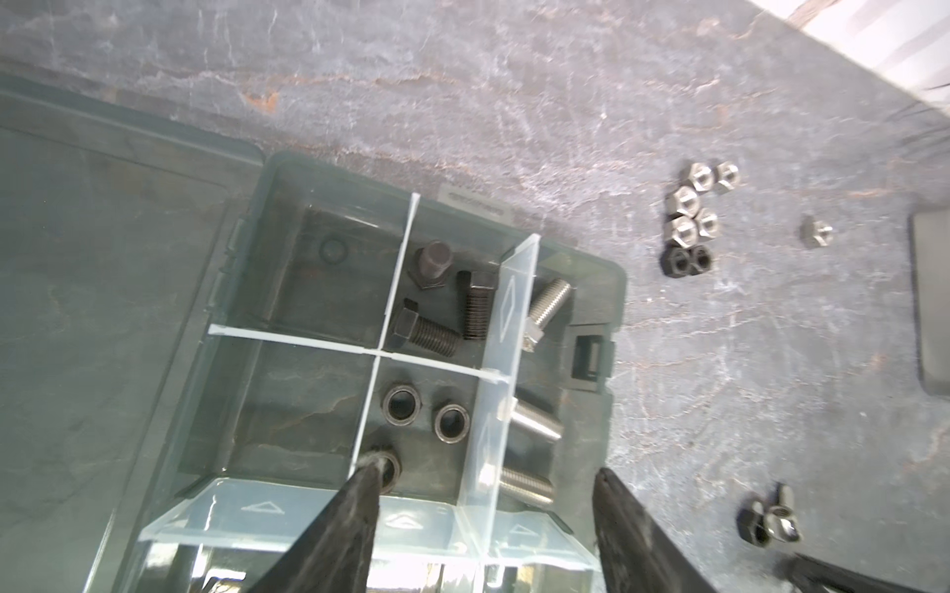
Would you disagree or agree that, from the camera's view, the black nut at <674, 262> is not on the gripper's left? agree
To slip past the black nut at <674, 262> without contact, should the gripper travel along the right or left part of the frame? left
